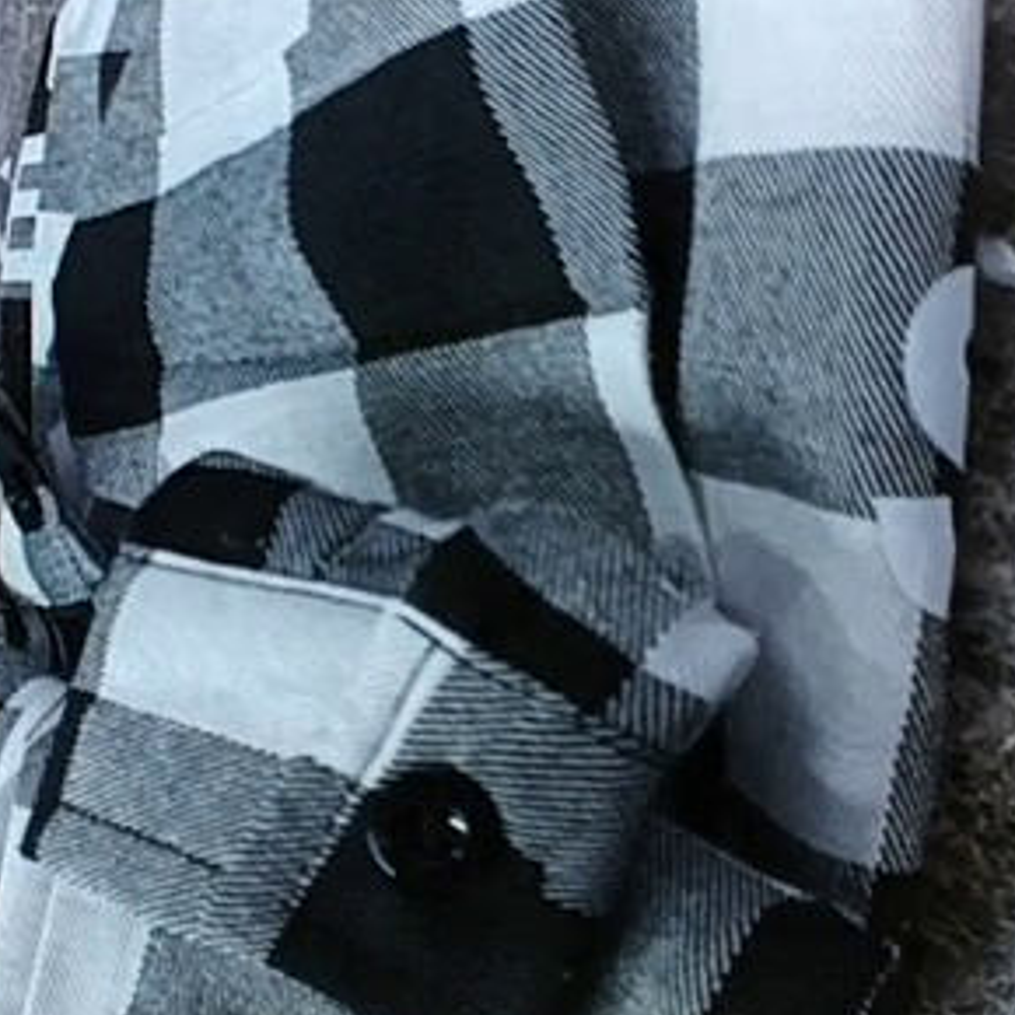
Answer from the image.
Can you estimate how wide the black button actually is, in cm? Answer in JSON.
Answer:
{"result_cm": 1.3}
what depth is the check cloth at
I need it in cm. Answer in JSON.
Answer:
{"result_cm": 11.3}
